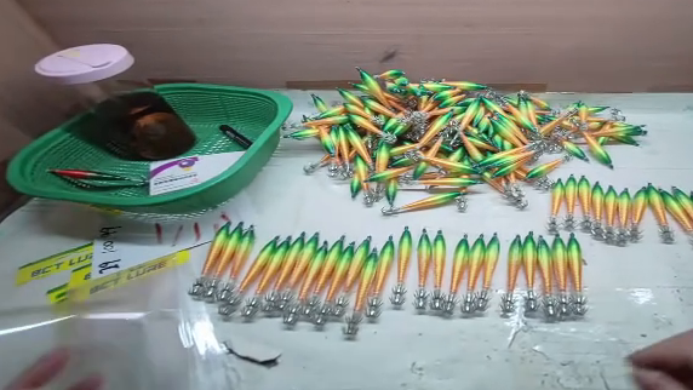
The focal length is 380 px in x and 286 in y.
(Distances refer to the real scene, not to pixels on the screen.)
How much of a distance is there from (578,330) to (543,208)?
16.3 centimetres

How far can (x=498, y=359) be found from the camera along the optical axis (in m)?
0.34

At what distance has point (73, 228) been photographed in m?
0.54

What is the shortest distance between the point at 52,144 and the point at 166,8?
27.0 cm

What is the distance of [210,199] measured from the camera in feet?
1.59

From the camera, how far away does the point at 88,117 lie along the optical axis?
0.55 m

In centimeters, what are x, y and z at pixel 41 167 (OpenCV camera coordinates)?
(-35.6, -5.4, 54.2)

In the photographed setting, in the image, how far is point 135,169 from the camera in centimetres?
58.5

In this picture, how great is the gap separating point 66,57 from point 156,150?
18.4 centimetres

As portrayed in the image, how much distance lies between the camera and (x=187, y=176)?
0.53m

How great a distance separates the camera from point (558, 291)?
14.31 inches

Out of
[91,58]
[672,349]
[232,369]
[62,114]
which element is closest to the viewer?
[672,349]

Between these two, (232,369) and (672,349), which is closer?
(672,349)

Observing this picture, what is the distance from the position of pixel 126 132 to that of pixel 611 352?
25.79 inches

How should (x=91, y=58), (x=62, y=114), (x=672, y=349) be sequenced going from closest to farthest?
(x=672, y=349)
(x=91, y=58)
(x=62, y=114)

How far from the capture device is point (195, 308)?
16.94 inches

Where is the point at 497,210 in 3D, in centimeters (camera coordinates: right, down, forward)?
(17.8, 2.5, 43.8)

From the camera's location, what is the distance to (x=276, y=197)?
1.705 ft

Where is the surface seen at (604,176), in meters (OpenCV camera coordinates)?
(0.332, -0.028, 0.441)

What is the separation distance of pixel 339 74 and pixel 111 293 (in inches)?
16.19

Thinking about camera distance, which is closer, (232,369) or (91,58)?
(232,369)

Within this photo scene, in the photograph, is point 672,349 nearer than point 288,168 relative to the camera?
Yes

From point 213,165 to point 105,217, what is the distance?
0.14m
